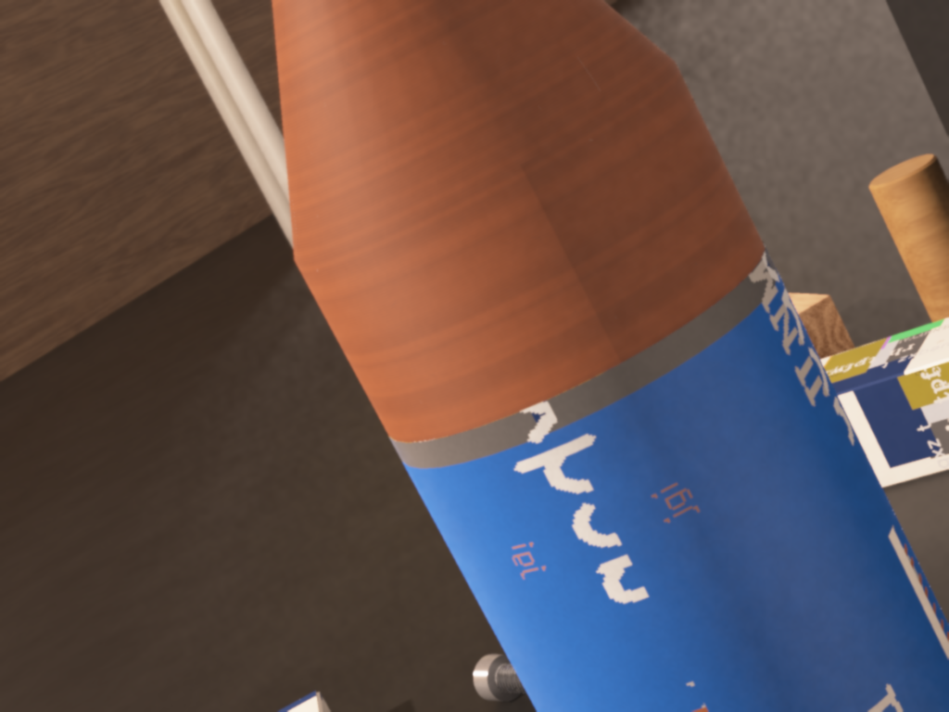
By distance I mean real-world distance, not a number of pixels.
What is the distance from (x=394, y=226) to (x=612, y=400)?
0.147ft

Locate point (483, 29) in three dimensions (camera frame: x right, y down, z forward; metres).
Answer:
(0.001, -0.053, 0.290)

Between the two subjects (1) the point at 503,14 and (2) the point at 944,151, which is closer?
(1) the point at 503,14

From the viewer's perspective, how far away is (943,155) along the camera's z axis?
1059 millimetres

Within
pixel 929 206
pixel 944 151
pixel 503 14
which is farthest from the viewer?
pixel 944 151

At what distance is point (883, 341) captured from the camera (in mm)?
637

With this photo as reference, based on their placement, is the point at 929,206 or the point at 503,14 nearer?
the point at 503,14

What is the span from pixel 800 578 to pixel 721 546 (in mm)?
16

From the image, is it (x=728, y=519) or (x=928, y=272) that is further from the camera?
(x=928, y=272)

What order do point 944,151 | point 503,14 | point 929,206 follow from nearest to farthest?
point 503,14 < point 929,206 < point 944,151

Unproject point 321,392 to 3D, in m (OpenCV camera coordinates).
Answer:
(-0.115, 0.027, 1.347)

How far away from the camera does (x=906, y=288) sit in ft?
2.729

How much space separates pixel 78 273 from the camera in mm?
3150

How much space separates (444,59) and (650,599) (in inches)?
3.72

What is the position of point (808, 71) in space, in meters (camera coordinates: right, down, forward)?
(0.311, -0.265, 1.678)

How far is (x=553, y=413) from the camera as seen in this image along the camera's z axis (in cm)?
29.2

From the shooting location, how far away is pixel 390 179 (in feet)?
0.949

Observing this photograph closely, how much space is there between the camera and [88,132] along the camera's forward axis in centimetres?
325.6

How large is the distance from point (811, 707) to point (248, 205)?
3.277m

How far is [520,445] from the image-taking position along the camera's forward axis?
0.295 meters

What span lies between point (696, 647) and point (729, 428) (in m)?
0.037

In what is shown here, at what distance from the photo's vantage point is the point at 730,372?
297 millimetres

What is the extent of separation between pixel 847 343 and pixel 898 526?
1.421ft
